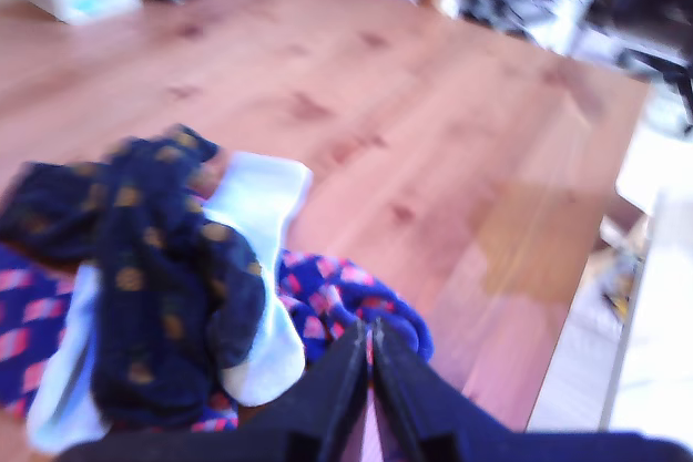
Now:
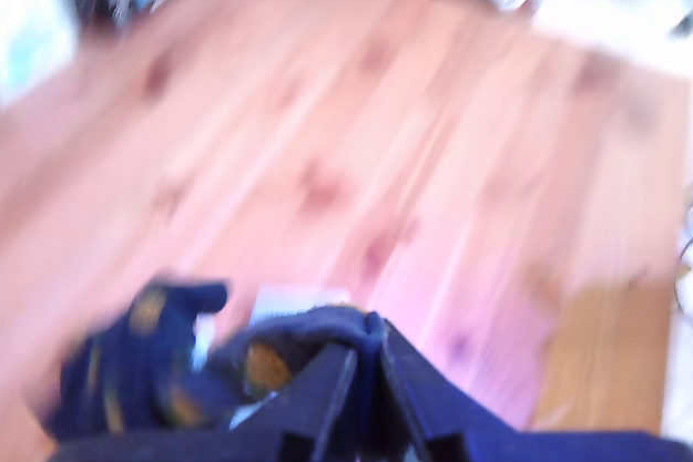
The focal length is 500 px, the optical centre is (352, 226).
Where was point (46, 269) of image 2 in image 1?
[123, 54]
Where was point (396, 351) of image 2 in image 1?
on the gripper
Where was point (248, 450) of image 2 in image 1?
on the gripper
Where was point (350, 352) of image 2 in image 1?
on the gripper
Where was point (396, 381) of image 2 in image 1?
on the gripper
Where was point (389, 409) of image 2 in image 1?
on the gripper
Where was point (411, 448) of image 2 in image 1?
on the gripper
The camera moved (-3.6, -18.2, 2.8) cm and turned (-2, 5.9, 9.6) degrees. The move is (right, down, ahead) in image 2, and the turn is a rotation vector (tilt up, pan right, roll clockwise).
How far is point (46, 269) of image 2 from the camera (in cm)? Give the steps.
Match in image 1: (123, 54)
Lens distortion: small
Without the rotation = (123, 54) rotated by (2, -5.9, -9.6) degrees = (25, 72)
Parallax in y = 72 − 269 = -197 px
Pixels from centre = 72 − 226 = -154 px
Depth = (focal length × move down − pixels from centre × move ahead) / parallax = (500 × (-18.2) − (-154) × 2.8) / (-197) = (-9100 − (-431.2)) / (-197) = -8668.8 / (-197) = 44.0 cm
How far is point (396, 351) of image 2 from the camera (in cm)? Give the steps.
Match in image 1: it moves with the camera, so can't triangulate
Estimated depth ≈ 11.0 cm
